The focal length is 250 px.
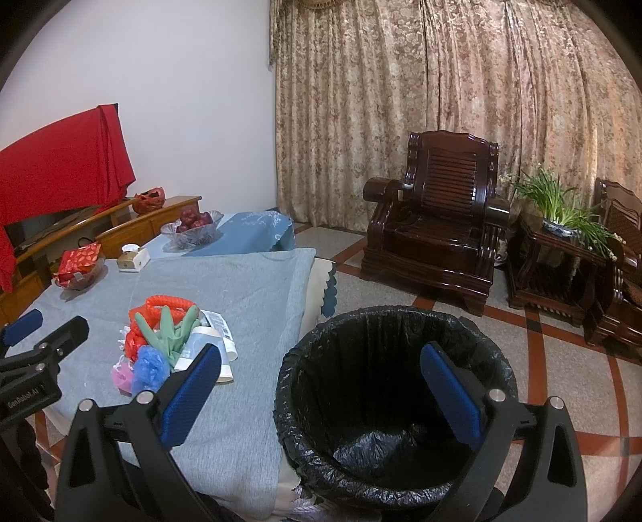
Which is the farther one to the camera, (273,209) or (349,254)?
(273,209)

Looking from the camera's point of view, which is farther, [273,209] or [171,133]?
[273,209]

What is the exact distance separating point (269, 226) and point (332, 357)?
83.4 centimetres

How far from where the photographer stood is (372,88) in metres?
1.705

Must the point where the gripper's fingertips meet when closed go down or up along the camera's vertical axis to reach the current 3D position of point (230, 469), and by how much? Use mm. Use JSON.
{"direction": "down", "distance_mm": 191}

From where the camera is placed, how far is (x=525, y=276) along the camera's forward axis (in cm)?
106.4

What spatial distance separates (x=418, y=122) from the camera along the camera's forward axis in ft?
5.250

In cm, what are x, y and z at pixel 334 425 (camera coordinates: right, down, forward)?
(2.5, 29.8, 41.8)

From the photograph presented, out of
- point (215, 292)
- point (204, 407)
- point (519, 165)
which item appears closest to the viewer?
point (204, 407)

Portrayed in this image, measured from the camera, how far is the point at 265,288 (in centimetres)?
55.8

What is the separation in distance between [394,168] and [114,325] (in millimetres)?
2148

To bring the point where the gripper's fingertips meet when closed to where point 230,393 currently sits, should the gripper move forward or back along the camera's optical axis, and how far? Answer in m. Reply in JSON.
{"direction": "forward", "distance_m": 0.179}

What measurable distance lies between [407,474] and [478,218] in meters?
1.630

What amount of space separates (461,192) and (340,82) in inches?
59.50

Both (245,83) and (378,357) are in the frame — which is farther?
(245,83)

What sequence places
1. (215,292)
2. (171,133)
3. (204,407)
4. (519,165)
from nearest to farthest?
(204,407)
(215,292)
(519,165)
(171,133)

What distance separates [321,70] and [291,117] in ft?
2.061

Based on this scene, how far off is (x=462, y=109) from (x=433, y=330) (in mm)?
1879

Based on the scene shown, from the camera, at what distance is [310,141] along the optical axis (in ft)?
7.323

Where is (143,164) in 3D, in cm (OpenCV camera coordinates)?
(-133.8, -82.0, 136.7)

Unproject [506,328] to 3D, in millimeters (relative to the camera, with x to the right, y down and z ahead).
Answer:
(999, 297, 1031)

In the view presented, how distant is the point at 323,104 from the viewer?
2.004 meters

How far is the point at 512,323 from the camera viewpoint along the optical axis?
41.69 inches

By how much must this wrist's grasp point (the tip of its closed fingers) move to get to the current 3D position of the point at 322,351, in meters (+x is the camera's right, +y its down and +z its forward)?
(0.000, 0.086, 0.248)

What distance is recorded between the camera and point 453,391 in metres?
0.076

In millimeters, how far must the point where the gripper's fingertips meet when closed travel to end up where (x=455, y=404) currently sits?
76

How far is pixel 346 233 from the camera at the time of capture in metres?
2.394
